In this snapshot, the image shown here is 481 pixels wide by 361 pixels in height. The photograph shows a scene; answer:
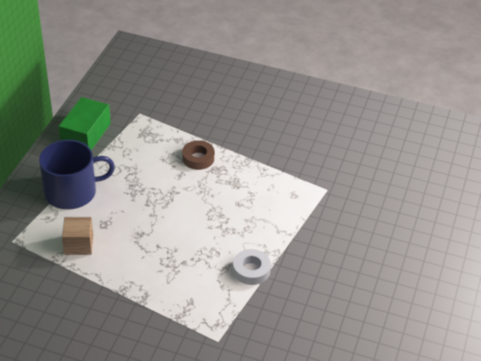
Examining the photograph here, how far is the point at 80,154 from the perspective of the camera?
1759mm

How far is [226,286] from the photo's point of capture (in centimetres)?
162.4

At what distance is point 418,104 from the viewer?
6.477 feet

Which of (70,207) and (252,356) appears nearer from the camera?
(252,356)

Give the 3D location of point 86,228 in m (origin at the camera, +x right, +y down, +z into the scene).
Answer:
(-0.255, 0.079, 1.644)

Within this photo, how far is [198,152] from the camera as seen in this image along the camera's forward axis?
184.9cm

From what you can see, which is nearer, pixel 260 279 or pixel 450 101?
pixel 260 279

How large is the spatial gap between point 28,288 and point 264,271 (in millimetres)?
385

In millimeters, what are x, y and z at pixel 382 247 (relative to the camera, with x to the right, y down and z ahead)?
(243, 115, 1696)

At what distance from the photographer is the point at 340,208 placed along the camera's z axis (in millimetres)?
1760

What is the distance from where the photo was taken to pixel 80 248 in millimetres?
1650

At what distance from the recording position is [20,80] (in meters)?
2.177

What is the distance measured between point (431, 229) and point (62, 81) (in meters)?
1.696

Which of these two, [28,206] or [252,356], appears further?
[28,206]

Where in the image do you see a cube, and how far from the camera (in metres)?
[77, 235], 1.631 metres

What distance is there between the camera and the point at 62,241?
1636 millimetres

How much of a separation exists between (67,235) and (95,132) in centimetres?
27.8

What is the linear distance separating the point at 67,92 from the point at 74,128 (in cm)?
129.8

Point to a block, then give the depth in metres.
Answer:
[86, 122], 1.829 metres
